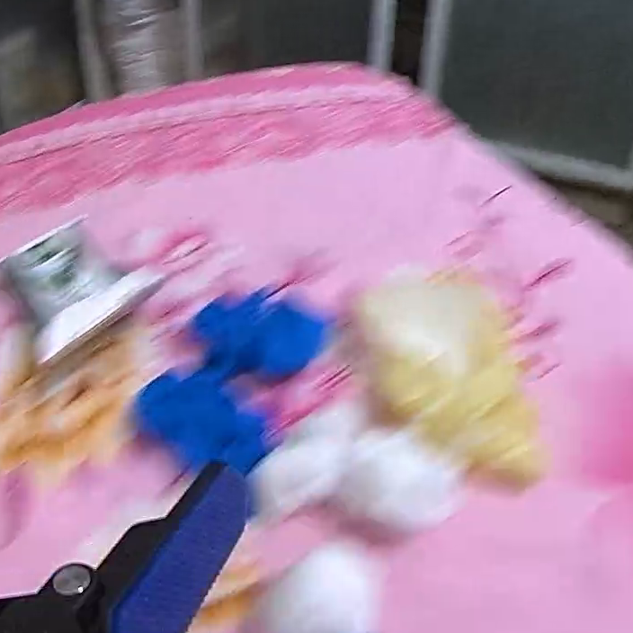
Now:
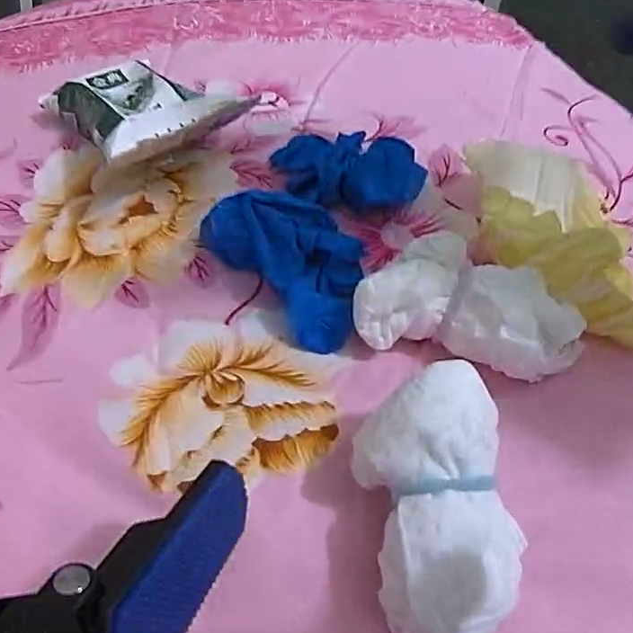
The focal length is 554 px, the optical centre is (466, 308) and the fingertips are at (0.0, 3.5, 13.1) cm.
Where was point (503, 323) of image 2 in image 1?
[386, 489]
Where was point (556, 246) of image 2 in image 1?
[437, 400]
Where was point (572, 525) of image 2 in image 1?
out of view
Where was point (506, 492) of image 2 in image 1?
out of view
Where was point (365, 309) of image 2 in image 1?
[263, 491]
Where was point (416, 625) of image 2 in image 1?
out of view
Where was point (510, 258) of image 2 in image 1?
[398, 414]
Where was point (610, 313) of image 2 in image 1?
[500, 452]
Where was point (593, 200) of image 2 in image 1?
[491, 327]
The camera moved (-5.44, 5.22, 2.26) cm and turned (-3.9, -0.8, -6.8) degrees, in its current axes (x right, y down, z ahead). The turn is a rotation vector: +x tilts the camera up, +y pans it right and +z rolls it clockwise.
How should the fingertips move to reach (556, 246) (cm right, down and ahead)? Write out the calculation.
Match in image 1: (437, 400)
Lens distortion: small
With the camera's turn undone = (437, 400) rotated by (3.9, 0.8, 6.8) degrees = (437, 358)
Parallax in x = 437 - 556 = -119 px
Pixels from centre = 437 - 466 = -29 px
Depth = (focal length × move right - pixels from centre × move ahead) / parallax = (554 × (-5.44) - (-29) × 2.26) / (-119) = (-3013.76 - (-65.54)) / (-119) = -2948.22 / (-119) = 24.8 cm
Right of the camera = (x - centre x) × depth / focal length = (556 - 466) × 24.8 / 554 = 4.0 cm
Down from the camera = (y - centre y) × depth / focal length = (246 - 308) × 24.8 / 554 = -2.8 cm
Offset = (right, down, depth) - fingertips = (4.0, -2.8, 24.8) - (0.0, 3.5, 13.1) = (4.0, -6.3, 11.7) cm
Between the fingers? no
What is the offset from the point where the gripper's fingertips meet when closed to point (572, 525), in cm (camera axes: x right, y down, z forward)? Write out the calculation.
Match in image 1: out of view, so can't triangulate
Estimated depth ≈ 18.2 cm
Right of the camera ≈ 3.7 cm
Down from the camera ≈ 7.6 cm
Offset = (right, down, depth) - fingertips = (3.7, 7.6, 18.2) - (0.0, 3.5, 13.1) = (3.7, 4.1, 5.1) cm
Between the fingers? no
